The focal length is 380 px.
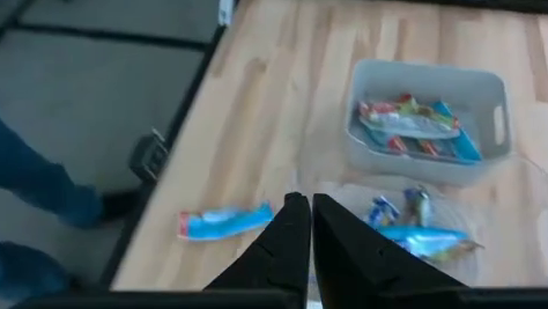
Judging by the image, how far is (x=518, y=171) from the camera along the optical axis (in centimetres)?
49.6

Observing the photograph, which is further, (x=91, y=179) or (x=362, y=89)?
(x=91, y=179)

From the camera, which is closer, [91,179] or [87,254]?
[87,254]

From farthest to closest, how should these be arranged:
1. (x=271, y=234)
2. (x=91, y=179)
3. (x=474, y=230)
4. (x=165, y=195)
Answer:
(x=91, y=179), (x=165, y=195), (x=474, y=230), (x=271, y=234)

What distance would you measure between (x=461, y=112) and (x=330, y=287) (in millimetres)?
531

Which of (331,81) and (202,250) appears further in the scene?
(331,81)

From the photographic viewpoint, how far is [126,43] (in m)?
1.932

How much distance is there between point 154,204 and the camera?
0.519 m

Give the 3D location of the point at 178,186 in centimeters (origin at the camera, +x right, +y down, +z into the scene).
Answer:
(-13.3, 4.5, 52.9)

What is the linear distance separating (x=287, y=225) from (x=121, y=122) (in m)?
1.717

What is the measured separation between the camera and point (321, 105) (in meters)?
0.581

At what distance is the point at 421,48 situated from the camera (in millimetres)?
627

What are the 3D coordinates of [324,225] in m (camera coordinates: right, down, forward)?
(0.012, 0.016, 0.088)

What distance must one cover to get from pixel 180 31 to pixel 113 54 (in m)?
0.353

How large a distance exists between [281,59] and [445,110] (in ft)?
0.902

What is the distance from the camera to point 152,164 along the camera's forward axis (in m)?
0.510

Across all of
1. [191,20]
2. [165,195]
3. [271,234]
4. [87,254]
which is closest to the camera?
[271,234]

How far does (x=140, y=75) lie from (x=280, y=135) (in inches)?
56.59

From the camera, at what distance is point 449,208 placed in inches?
18.56

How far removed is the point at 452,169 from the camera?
0.459m

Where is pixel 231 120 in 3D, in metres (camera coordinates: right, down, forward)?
(-0.065, -0.052, 0.581)

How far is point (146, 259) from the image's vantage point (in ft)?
1.571

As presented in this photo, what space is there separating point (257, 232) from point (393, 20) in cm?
45.2
